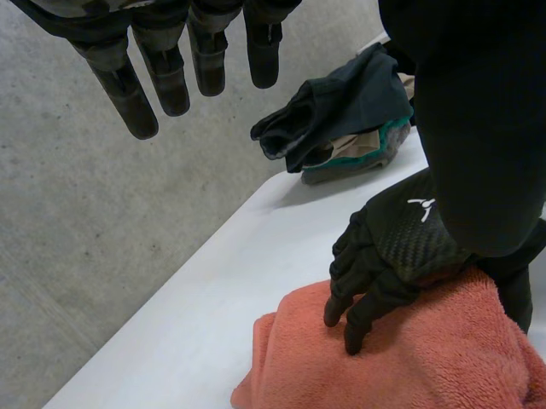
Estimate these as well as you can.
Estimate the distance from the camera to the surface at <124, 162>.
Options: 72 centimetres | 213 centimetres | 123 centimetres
72 centimetres
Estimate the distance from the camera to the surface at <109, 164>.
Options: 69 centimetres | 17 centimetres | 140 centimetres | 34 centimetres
69 centimetres
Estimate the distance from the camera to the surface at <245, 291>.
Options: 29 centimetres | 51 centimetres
51 centimetres
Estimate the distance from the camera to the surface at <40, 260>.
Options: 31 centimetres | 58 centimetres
58 centimetres
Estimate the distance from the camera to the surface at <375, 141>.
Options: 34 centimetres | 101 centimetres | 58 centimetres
58 centimetres
